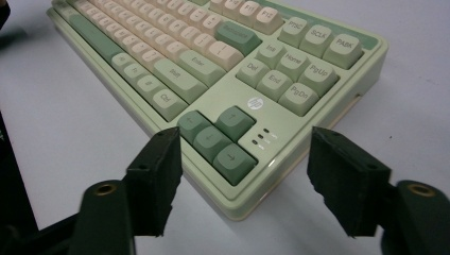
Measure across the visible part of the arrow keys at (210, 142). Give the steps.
Physical size ≈ 1.6 cm
Endpoints: (201, 153), (220, 133)
Size in the image = √((220 − 201)² + (153 − 133)²) = 28 px
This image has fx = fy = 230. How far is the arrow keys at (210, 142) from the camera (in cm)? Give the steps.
Depth = focal length × physical size / size in the image = 230 × 1.6 / 28 = 13.1 cm
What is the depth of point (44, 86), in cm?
24.2
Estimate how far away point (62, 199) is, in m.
0.16
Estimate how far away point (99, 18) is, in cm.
24.4
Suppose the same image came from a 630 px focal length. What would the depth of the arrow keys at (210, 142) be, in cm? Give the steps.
Depth = focal length × physical size / size in the image = 630 × 1.6 / 28 = 36.0 cm
